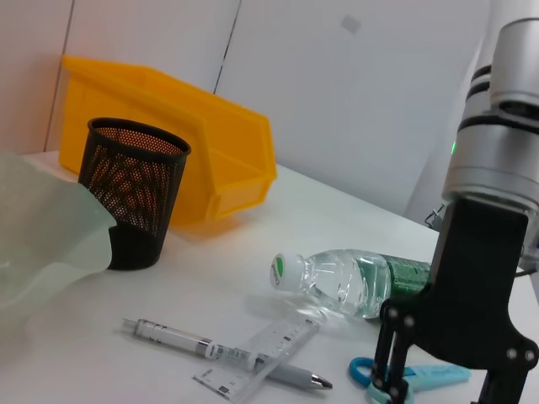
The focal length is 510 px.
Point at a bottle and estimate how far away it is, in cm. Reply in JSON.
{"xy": [350, 282], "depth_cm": 44.3}
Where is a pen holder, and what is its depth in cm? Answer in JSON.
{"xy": [133, 160], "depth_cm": 38.5}
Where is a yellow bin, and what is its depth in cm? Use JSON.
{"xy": [231, 168], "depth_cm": 62.0}
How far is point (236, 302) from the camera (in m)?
0.431
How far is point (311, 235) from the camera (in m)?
0.640
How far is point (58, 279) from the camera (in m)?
0.287
